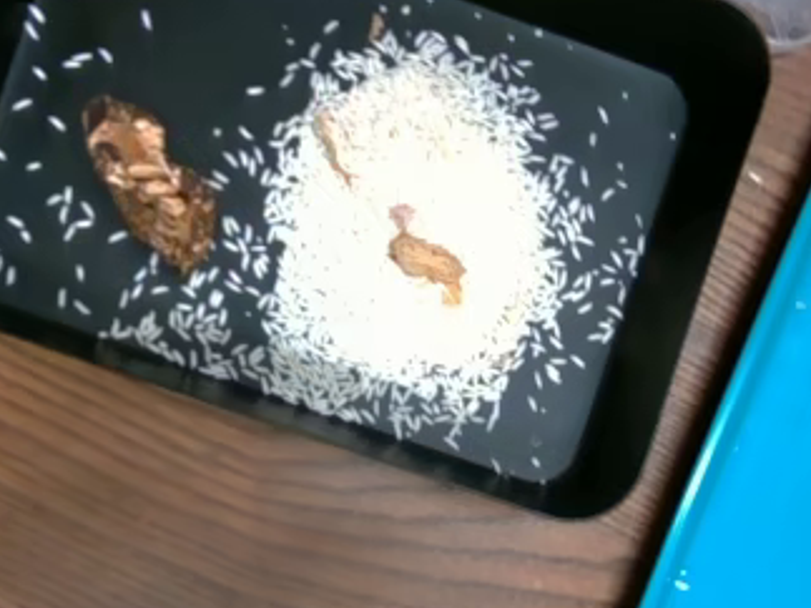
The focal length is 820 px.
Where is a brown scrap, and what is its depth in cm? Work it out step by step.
Position in the image: (166, 202)
Endpoints: (89, 106), (207, 256)
Size in the image = sqrt((207 - 89)**2 + (256 - 106)**2) = 191 px
Physical size ~ 6.6 cm
Depth = focal length * physical size / size in the image = 820 * 6.6 / 191 = 28.3 cm
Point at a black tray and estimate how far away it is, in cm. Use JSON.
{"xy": [596, 3], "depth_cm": 28.7}
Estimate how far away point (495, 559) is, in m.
0.312
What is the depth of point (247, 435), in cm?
30.6
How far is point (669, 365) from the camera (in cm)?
27.4
